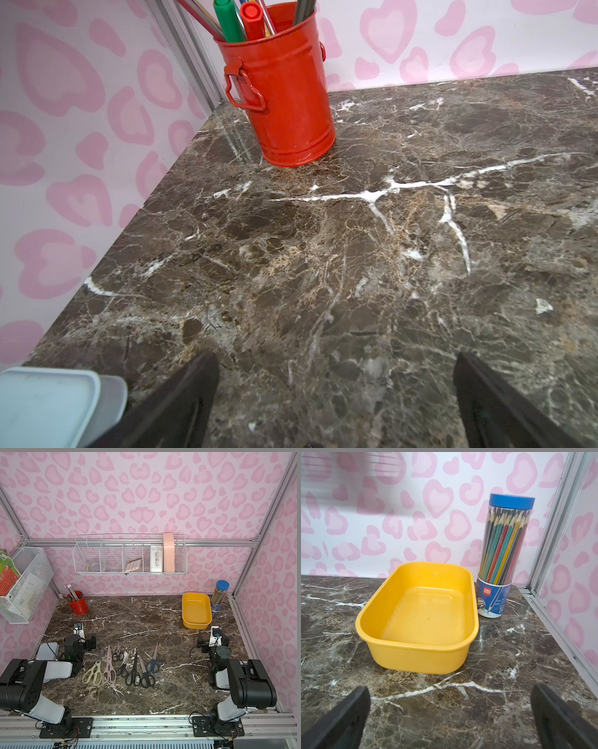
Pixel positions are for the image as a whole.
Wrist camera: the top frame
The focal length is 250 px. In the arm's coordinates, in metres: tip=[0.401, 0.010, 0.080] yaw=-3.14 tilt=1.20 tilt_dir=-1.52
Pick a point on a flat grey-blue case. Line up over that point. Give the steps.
Flat grey-blue case: at (38, 402)
Spot straight below the gripper: (348, 397)
Offset right in the image: about -0.175 m
Offset up in the image: about -0.003 m
Image right, in the arm's axes = (cos(yaw), sin(yaw)) = (cos(-3.14), sin(-3.14)) = (-1.000, -0.002)
Image up, in the arm's axes = (-sin(yaw), cos(yaw)) = (0.002, -1.000)
Move = offset right * image right + offset up * image up = -0.175 * (-1.000, -0.002) + (-0.003) * (0.002, -1.000) = (0.175, 0.003) m
Target = tip + move = (0.401, 0.010) + (0.175, 0.003) = (0.576, 0.013) m
Length of the move = sqrt(0.175^2 + 0.003^2) = 0.175 m
Lined up to begin with (within 0.02 m)? 0.175 >= 0.02, so no
